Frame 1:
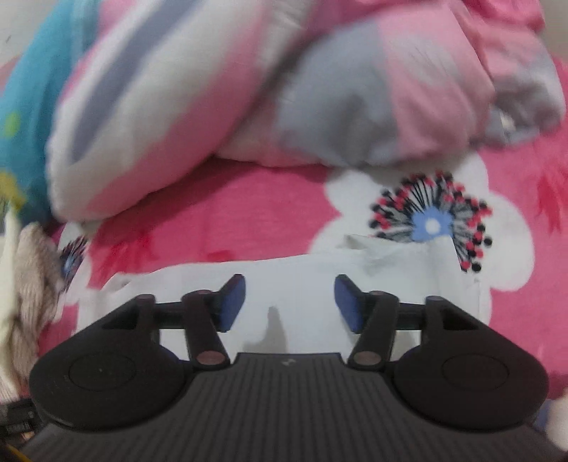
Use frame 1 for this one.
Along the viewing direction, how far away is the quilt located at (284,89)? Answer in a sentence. Seen from the camera, the quilt located at (284,89) lies at a depth of 25.3 centimetres.
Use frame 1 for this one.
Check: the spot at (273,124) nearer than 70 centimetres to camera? Yes.
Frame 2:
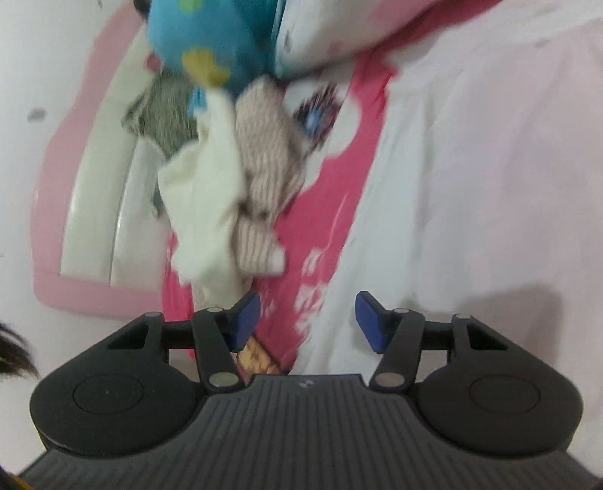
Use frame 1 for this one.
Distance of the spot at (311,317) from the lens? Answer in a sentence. From the look of it, the spot at (311,317) is 20.6 centimetres from the camera.
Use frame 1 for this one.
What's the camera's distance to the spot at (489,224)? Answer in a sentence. Measured from the camera, the spot at (489,224) is 21.0 centimetres away.
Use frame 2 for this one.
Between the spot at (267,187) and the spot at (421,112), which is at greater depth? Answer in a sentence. Of the spot at (267,187) and the spot at (421,112), the more remote from the camera is the spot at (267,187).
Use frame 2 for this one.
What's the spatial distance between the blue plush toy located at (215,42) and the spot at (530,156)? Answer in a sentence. The direct distance between the blue plush toy located at (215,42) and the spot at (530,156) works out to 45.7 centimetres.
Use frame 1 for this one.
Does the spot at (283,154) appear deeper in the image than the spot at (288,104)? Yes.
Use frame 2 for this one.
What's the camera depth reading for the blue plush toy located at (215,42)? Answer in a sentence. Along the camera's viewing axis, the blue plush toy located at (215,42) is 35.8 centimetres out.
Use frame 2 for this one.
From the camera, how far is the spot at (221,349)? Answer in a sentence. Relative to the camera, the spot at (221,349) sits at a depth of 7.0 centimetres.
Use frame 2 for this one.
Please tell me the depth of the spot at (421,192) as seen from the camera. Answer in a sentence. The estimated depth of the spot at (421,192) from the camera is 23.8 centimetres.
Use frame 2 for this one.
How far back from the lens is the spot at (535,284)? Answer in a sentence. Measured from the camera, the spot at (535,284) is 14.7 centimetres away.
